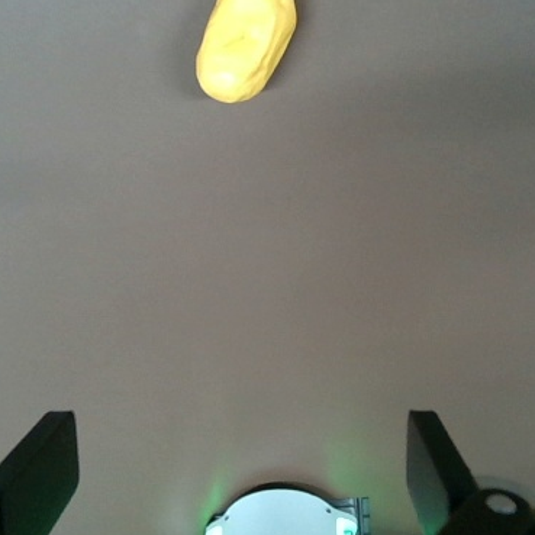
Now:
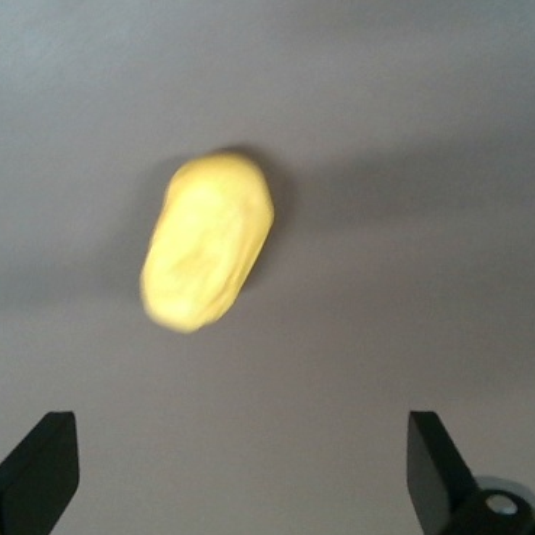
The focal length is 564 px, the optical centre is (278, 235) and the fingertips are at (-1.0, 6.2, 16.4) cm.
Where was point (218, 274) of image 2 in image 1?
[256, 54]
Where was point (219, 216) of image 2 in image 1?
[259, 8]
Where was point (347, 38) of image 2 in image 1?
out of view
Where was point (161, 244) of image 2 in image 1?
[214, 29]
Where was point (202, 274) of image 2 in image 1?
[244, 54]
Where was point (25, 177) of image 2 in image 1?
out of view
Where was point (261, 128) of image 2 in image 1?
out of view
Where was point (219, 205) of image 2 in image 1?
out of view
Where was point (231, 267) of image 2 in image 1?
[265, 50]
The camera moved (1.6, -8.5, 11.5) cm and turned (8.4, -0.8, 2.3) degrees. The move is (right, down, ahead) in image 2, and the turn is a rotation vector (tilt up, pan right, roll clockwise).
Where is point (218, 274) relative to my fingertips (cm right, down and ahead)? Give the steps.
Same point in image 1: (256, 54)
Lens distortion: small
With the camera's turn undone = (256, 54) rotated by (-8.4, 0.8, -2.3) degrees = (259, 143)
Parallax in y = 143 − 274 = -131 px
Pixels from centre = 143 − 235 = -92 px
Depth = (focal length × move down − pixels from centre × move ahead) / parallax = (564 × (-8.5) − (-92) × 11.5) / (-131) = (-4794 − (-1058)) / (-131) = -3736 / (-131) = 28.5 cm
Right of the camera = (x − centre x) × depth / focal length = (218 − 278) × 28.5 / 564 = -3.0 cm
Down from the camera = (y − centre y) × depth / focal length = (274 − 235) × 28.5 / 564 = 2.0 cm
From the fingertips = (right, down, depth) − fingertips = (-3.0, 2.0, 28.5) − (-1.0, 6.2, 16.4) = (-2.0, -4.2, 12.1) cm
Would the fingertips close on that exact spot? no
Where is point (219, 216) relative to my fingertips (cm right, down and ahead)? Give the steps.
Same point in image 1: (259, 8)
Lens distortion: small
With the camera's turn undone = (259, 8) rotated by (-8.4, 0.8, -2.3) degrees = (261, 100)
Parallax in y = 100 − 216 = -116 px
Pixels from centre = 100 − 235 = -135 px
Depth = (focal length × move down − pixels from centre × move ahead) / parallax = (564 × (-8.5) − (-135) × 11.5) / (-116) = (-4794 − (-1552.5)) / (-116) = -3241.5 / (-116) = 27.9 cm
Right of the camera = (x − centre x) × depth / focal length = (219 − 278) × 27.9 / 564 = -2.9 cm
Down from the camera = (y − centre y) × depth / focal length = (216 − 235) × 27.9 / 564 = -0.9 cm
From the fingertips = (right, down, depth) − fingertips = (-2.9, -0.9, 27.9) − (-1.0, 6.2, 16.4) = (-1.9, -7.1, 11.5) cm
Would the fingertips close on that exact spot? no
